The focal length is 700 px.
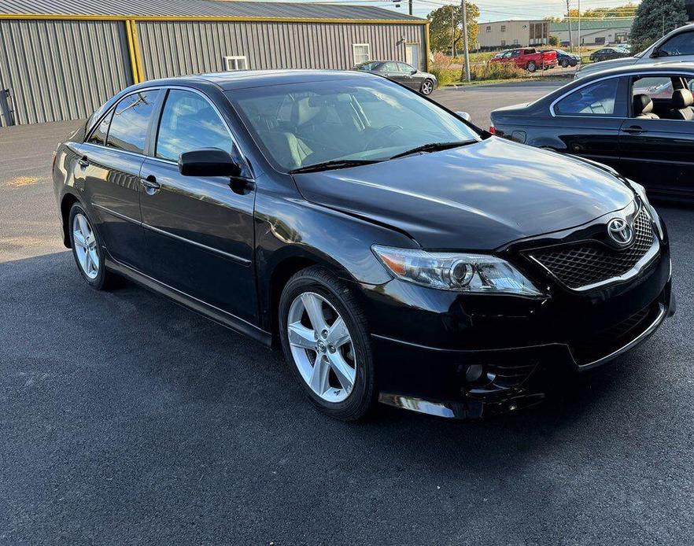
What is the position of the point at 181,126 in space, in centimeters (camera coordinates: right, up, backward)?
(-103, 91, -438)

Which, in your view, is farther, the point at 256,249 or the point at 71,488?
the point at 256,249

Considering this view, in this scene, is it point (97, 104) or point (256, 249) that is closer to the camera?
point (256, 249)

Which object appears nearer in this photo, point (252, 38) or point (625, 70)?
point (625, 70)

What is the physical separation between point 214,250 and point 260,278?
44cm

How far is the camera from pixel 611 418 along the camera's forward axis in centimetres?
323

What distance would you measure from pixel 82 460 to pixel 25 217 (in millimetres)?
6110

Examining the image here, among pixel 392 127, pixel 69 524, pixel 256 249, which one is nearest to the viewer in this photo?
pixel 69 524

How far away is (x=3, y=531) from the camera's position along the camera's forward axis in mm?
2742

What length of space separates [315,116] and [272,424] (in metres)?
1.79

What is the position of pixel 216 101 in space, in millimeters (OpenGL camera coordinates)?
(-752, 989, -4055)

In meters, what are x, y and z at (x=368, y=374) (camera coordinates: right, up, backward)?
(0.10, -0.45, -3.10)

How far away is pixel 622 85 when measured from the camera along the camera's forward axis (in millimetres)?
6953

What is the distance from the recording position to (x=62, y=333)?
4.78 meters

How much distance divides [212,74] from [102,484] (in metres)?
2.77

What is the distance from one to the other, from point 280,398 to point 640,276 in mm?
1876

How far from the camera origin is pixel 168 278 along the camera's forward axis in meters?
4.48

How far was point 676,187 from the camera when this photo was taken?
6.61m

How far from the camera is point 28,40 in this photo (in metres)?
22.0

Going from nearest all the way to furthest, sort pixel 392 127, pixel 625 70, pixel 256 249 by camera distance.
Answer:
pixel 256 249, pixel 392 127, pixel 625 70

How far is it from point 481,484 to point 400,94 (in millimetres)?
2782

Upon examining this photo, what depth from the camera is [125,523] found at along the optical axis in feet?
9.00

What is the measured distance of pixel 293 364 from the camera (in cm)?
362
